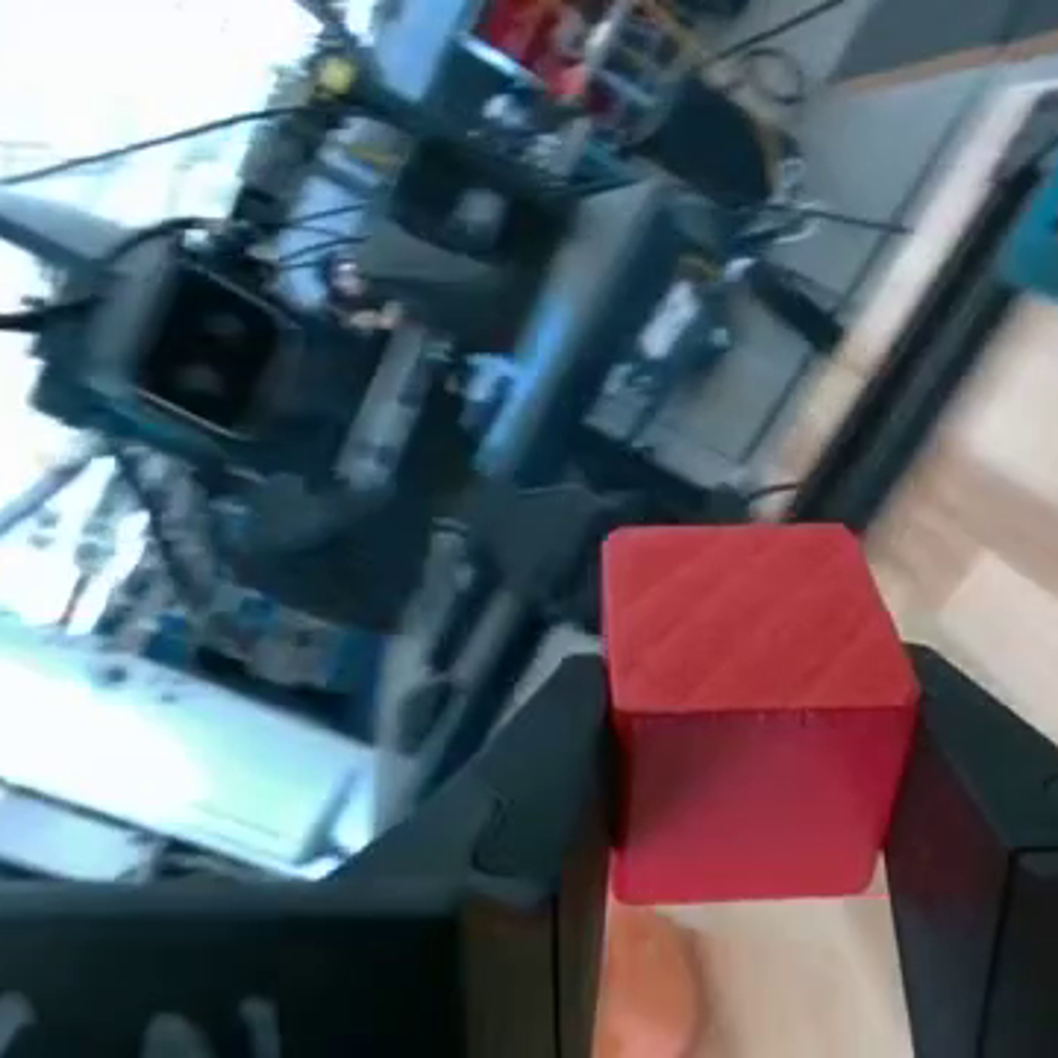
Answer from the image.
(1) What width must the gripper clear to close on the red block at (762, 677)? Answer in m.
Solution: 0.027
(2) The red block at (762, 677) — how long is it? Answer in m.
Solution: 0.040
